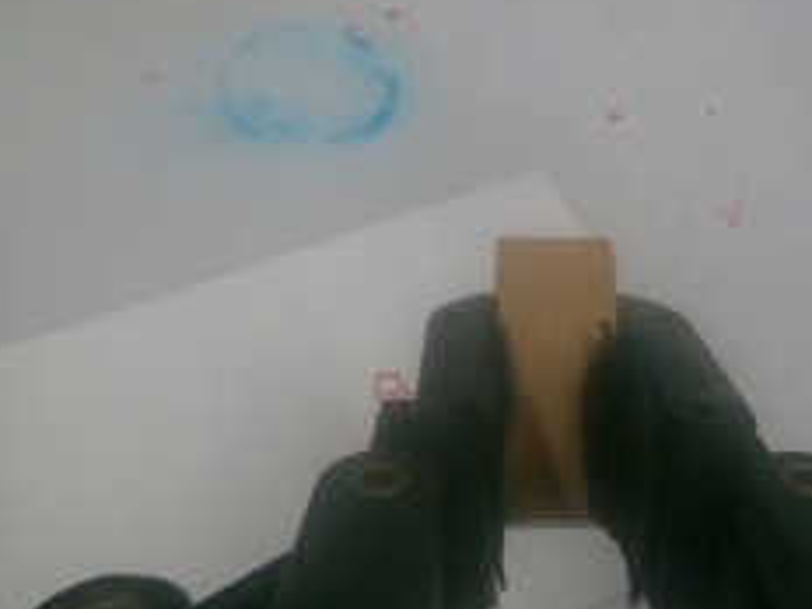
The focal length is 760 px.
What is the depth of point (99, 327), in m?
0.171
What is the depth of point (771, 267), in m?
0.198
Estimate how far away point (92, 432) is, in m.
0.161
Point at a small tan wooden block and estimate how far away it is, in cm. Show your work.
Position in the image: (554, 362)
Opposite edges: (556, 239), (556, 523)
Size in pixels = 523 - 239 = 284 px
Actual size ≈ 4.1 cm
Distance = focal length · actual size / size in pixels = 760 · 4.1 / 284 = 11.0 cm
